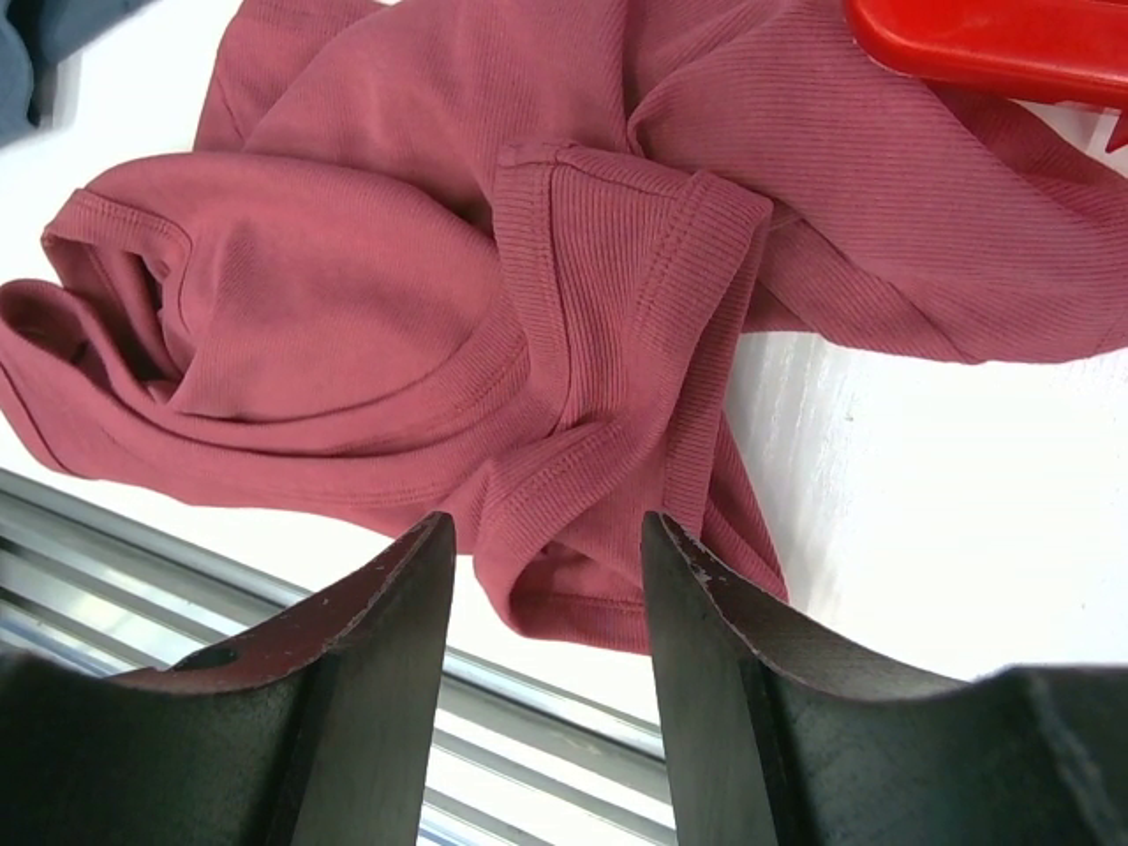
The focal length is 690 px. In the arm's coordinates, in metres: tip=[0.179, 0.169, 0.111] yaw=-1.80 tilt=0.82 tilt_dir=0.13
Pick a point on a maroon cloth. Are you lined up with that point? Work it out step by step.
Maroon cloth: at (460, 254)
Where the gripper would land if it went straight down: (618, 475)
Offset right in the image ≈ -0.056 m
Offset up in the image ≈ 0.066 m
Image right, in the arm's axes = (cos(yaw), sin(yaw)) = (cos(-1.80), sin(-1.80)) = (-0.227, -0.974)
Image up, in the arm's axes = (-sin(yaw), cos(yaw)) = (0.974, -0.227)
Move = offset right · image right + offset up · image up = -0.056 · (-0.227, -0.974) + 0.066 · (0.974, -0.227) = (0.077, 0.040) m
Target = tip + move = (0.179, 0.169) + (0.077, 0.040) = (0.256, 0.209) m
Length of the move = √(0.077² + 0.040²) = 0.087 m
Lined up (within 0.02 m)? 0.087 ≥ 0.02, so no
